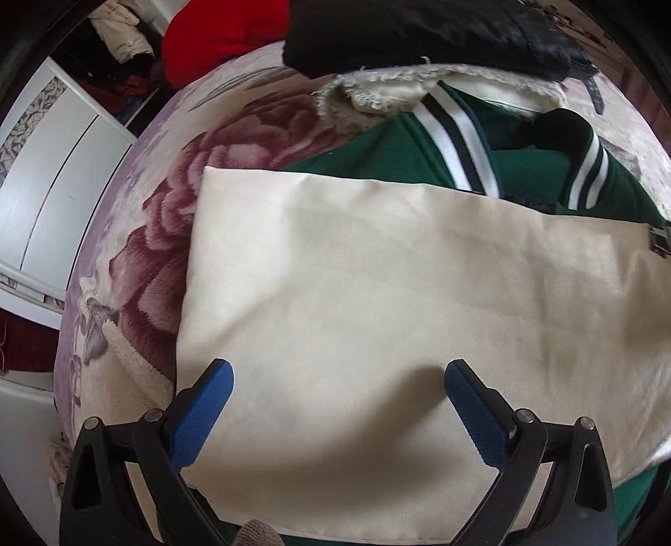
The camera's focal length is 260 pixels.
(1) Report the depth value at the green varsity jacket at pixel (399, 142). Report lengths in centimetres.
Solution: 15.5 cm
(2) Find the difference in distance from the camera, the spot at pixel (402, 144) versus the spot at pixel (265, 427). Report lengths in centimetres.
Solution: 2.3 cm
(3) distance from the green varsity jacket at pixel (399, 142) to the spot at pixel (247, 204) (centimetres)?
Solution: 11.3 cm
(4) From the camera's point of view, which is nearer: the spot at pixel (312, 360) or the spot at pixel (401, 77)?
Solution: the spot at pixel (312, 360)
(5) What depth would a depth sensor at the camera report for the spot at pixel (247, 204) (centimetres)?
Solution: 16.2 cm
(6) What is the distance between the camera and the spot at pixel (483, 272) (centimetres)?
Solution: 13.2 cm
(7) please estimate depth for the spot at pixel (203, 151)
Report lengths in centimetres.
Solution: 27.9 cm
